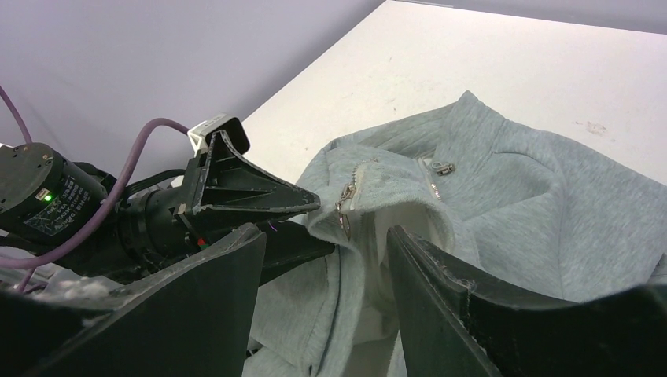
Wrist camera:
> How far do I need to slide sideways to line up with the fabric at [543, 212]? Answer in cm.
right: 20.1 cm
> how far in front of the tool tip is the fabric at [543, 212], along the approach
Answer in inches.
approximately 4.0 in
